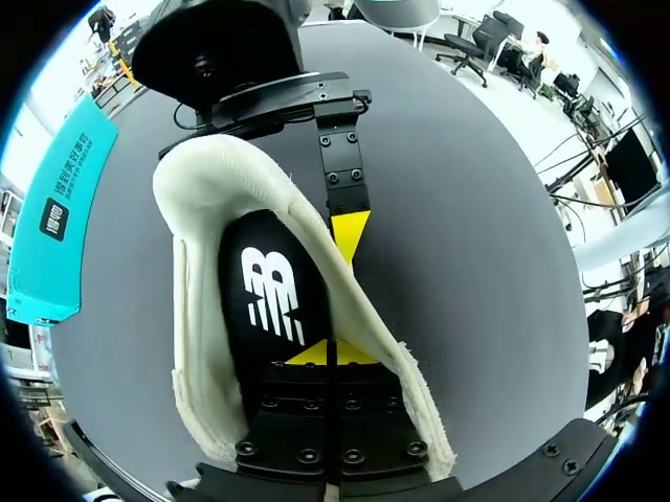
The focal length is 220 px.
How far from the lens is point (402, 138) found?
0.659 feet

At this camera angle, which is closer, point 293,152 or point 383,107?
point 293,152

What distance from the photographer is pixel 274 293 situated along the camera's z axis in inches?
4.24

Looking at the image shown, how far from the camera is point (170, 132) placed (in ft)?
0.727

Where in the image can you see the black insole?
[263,303]

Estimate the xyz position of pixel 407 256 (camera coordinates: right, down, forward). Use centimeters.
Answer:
(5.8, 0.0, 16.5)

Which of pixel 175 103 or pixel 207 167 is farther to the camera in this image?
pixel 175 103

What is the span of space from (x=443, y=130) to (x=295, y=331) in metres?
0.260

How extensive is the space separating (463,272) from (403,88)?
0.260 meters

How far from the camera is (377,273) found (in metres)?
0.162

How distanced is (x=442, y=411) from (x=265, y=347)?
0.484 feet

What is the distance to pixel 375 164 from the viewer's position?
0.190m

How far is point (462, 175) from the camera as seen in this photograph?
0.618 feet

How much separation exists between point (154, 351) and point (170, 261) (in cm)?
9.0

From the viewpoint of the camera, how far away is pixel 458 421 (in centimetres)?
12.5

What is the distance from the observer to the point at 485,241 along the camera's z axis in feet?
0.552

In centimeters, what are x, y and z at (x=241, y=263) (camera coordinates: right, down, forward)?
(-4.6, 0.3, 10.6)

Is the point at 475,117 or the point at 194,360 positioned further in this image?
the point at 475,117
